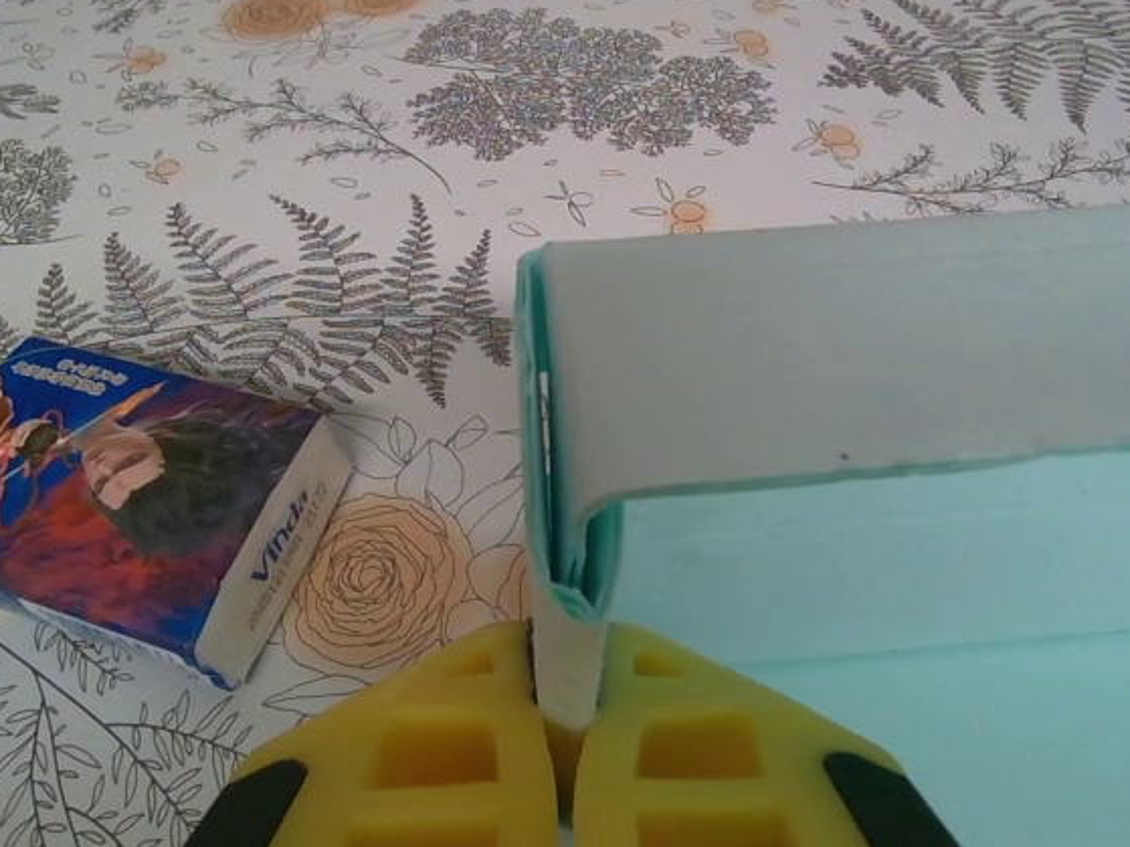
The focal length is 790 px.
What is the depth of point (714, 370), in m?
0.067
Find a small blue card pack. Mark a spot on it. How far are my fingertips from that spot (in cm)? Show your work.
Where the fingertips would meet: pixel (563, 669), depth ~ 9.4 cm
Small blue card pack: pixel (104, 496), depth ~ 14.7 cm
Ahead = object depth - fingertip depth = 14.7 - 9.4 = 5.3 cm
Right of the fingertips ~ -8.5 cm
Down from the fingertips ~ -1.3 cm
Straight-line distance = sqrt(ahead**2 + right**2 + down**2) = sqrt(5.3**2 + (-8.5)**2 + (-1.3)**2) = 10.1 cm
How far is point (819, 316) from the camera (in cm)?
7.1
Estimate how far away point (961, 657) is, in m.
0.154
